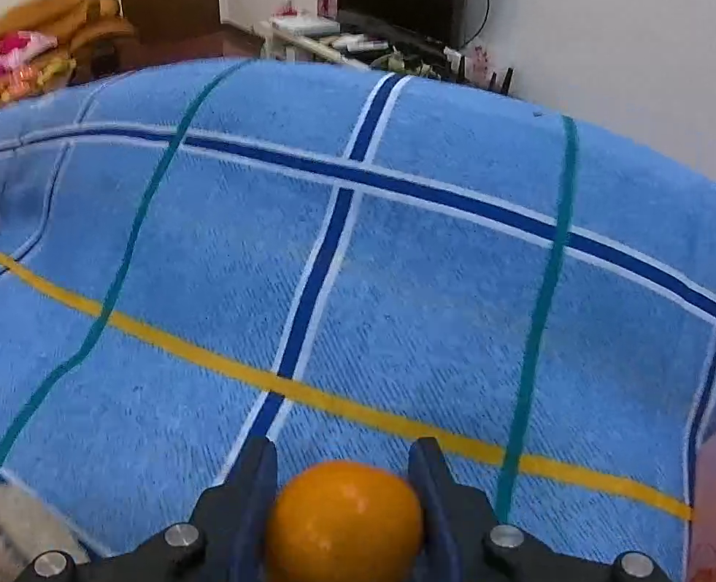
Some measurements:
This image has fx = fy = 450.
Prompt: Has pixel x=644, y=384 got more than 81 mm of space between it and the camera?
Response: yes

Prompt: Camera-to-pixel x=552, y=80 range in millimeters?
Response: 1207

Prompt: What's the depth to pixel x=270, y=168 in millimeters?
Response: 167

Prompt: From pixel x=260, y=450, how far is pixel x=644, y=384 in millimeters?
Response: 134

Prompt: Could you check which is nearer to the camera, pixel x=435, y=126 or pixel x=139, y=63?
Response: pixel x=435, y=126

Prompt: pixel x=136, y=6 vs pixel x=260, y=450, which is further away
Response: pixel x=136, y=6

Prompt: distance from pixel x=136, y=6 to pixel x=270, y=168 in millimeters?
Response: 4220

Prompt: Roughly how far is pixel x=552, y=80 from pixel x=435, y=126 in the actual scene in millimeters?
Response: 1339

